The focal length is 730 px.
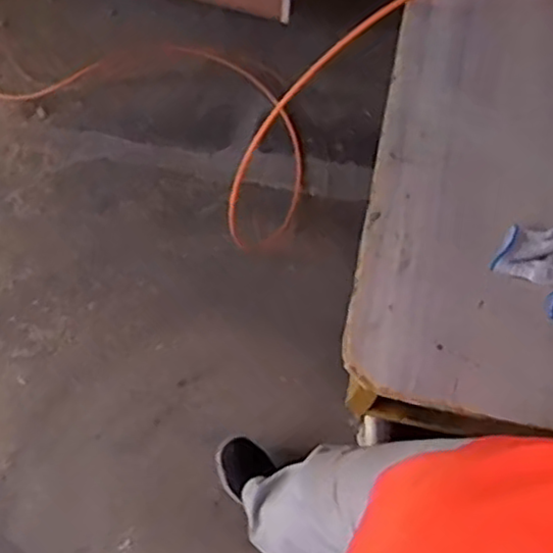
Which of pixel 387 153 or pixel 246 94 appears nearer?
pixel 387 153

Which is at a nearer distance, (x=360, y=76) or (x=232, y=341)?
(x=232, y=341)

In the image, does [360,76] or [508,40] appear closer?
[508,40]

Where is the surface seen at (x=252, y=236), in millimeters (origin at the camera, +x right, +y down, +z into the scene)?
(-56, -95, 1713)

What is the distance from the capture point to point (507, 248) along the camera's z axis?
0.928 meters

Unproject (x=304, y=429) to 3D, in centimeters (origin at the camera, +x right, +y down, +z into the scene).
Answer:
(6.3, 34.2, 163.9)

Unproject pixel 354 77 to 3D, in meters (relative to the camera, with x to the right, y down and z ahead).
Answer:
(0.204, -0.521, 1.890)

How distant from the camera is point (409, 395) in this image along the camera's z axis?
87.0 centimetres

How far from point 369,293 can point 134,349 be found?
889 millimetres

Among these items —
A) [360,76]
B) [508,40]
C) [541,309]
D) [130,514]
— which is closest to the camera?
[541,309]

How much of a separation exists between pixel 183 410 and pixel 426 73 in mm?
900

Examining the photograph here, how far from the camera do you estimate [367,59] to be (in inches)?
73.46

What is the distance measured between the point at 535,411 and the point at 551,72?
544 mm

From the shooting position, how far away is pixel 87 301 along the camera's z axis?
172.7 centimetres

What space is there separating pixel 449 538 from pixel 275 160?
152.9 centimetres

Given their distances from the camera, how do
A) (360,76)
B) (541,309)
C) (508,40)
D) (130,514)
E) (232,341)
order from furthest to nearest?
(360,76)
(232,341)
(130,514)
(508,40)
(541,309)

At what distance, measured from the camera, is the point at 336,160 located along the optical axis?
1.924 metres

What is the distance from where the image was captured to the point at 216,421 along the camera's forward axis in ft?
5.301

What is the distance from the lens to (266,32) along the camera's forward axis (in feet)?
6.445

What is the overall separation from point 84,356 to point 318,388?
53.7 cm

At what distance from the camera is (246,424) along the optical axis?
1.628m

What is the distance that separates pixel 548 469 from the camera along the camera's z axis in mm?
402

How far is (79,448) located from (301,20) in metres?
1.260
